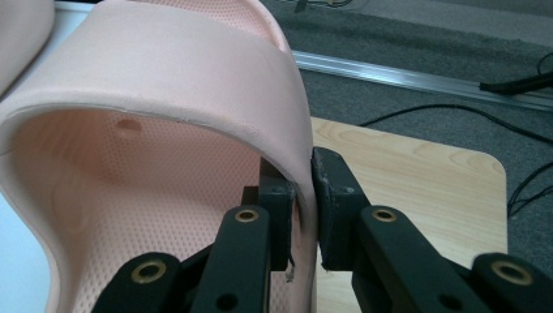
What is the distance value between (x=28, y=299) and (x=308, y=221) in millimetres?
388

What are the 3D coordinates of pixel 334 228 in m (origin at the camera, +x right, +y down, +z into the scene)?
(0.016, 0.019, 0.076)

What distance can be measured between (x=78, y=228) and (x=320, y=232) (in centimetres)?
10.1

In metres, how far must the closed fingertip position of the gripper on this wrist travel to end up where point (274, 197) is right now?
0.039

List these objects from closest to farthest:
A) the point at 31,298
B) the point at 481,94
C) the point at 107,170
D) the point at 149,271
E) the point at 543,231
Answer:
the point at 149,271 < the point at 107,170 < the point at 31,298 < the point at 543,231 < the point at 481,94

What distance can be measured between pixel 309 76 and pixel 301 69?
0.052 meters

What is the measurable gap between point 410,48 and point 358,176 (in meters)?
1.145

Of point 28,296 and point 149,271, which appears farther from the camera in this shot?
point 28,296

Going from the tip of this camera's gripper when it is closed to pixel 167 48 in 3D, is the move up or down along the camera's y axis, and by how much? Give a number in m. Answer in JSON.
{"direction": "up", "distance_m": 0.037}

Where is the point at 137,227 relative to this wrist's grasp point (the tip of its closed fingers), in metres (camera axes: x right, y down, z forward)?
(-0.077, 0.029, 0.026)

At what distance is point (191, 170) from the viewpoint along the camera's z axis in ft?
0.515

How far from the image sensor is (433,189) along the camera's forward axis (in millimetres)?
329

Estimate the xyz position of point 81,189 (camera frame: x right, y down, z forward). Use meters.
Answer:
(-0.084, 0.015, 0.122)

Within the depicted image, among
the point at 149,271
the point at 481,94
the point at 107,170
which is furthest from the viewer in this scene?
the point at 481,94

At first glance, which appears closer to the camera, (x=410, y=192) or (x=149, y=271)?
(x=149, y=271)

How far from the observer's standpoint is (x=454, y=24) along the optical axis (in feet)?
4.231

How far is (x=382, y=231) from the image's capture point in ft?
0.209

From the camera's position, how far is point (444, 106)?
43.86 inches

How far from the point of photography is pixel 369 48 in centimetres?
126.5

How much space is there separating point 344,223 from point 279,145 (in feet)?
0.090

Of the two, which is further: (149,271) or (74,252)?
(74,252)

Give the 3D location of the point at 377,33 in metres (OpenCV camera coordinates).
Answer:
(0.469, -0.567, 1.301)

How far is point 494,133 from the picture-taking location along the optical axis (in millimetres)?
1049

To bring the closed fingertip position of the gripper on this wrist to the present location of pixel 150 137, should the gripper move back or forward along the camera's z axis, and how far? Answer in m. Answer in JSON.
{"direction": "forward", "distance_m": 0.045}

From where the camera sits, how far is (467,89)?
44.80 inches

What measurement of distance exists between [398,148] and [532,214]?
91.4 cm

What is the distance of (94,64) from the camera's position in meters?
0.073
